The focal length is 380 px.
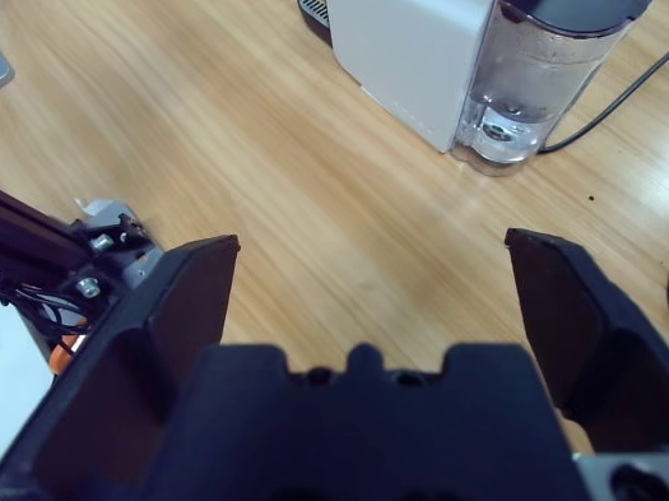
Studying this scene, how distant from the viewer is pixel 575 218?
345 mm

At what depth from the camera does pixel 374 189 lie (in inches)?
14.96

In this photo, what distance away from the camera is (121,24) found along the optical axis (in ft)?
1.643

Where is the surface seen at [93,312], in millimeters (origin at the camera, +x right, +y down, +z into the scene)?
(-204, 53, 337)

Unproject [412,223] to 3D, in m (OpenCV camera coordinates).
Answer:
(0.075, -0.026, 0.363)

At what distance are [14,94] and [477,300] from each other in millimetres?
584

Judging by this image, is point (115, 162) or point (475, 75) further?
point (115, 162)

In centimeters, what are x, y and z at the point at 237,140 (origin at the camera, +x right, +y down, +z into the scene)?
(-10.3, -11.8, 41.8)

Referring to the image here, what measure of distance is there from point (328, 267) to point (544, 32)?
0.241 m

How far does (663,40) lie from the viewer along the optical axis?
0.403 m

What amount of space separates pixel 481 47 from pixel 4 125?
528 mm

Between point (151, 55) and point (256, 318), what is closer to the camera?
point (256, 318)

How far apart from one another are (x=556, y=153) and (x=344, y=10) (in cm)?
25.0

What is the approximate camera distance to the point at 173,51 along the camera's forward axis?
0.474 metres

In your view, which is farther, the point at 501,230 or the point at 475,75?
the point at 501,230

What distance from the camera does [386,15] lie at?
31.3cm

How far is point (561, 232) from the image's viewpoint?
0.342 meters

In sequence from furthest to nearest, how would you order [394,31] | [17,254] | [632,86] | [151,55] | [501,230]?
[151,55]
[632,86]
[501,230]
[394,31]
[17,254]

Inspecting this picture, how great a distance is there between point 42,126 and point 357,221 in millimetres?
383

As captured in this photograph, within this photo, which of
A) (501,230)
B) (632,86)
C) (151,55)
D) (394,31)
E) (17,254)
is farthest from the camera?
(151,55)

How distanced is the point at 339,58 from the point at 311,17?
2.60 inches

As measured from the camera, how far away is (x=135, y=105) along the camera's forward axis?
45.1cm

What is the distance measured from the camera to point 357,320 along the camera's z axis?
0.337 metres
